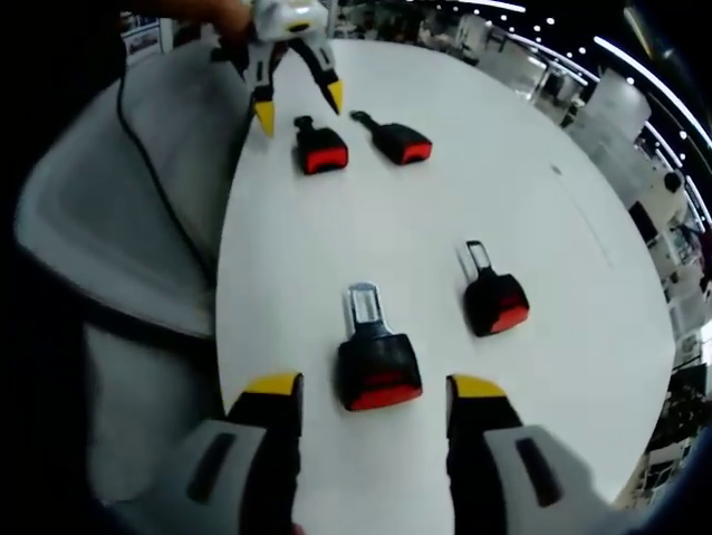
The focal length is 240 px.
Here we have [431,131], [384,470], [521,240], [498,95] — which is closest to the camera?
[384,470]

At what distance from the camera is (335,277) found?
18.9 cm

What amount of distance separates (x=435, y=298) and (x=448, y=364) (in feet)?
0.182

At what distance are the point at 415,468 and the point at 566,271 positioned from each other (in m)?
0.291

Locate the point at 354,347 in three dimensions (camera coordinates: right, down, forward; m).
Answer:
(-0.001, 0.050, 0.141)

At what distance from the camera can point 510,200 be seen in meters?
0.266

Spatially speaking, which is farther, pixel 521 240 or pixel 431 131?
pixel 431 131

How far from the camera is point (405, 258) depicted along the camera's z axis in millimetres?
203

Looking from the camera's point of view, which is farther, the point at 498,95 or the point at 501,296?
the point at 498,95

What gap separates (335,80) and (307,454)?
0.359 m

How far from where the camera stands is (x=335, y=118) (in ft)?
1.047

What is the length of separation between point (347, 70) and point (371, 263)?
2.040 feet

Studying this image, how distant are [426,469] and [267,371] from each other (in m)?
0.140

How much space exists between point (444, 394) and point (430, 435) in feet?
0.109

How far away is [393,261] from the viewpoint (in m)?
0.200

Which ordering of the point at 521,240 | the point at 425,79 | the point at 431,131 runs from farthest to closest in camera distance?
1. the point at 425,79
2. the point at 431,131
3. the point at 521,240

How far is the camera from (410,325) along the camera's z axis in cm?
17.5

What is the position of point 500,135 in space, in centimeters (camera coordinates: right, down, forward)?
(30.6, -28.7, 38.0)

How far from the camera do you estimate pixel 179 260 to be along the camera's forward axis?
0.537 ft

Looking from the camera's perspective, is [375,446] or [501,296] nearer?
[375,446]

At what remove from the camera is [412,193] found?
9.62 inches

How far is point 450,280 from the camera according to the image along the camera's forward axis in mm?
197

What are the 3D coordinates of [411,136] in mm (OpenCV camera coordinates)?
(66, -160, 252)
